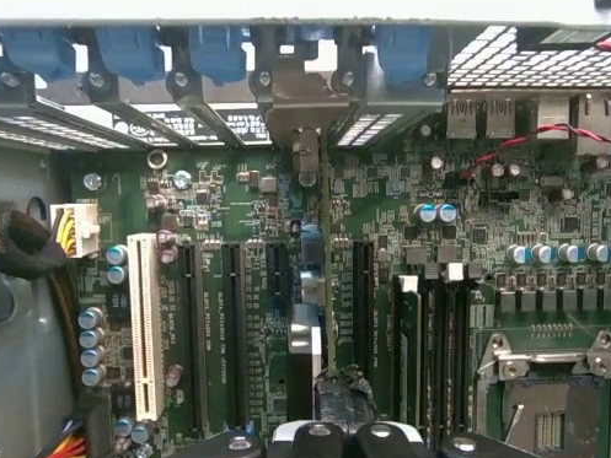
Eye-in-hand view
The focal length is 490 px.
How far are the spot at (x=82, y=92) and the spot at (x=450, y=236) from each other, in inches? 6.7 inches
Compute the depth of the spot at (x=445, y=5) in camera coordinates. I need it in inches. 3.1 inches
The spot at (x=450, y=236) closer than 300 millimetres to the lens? Yes
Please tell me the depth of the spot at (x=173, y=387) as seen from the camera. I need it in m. 0.233 metres
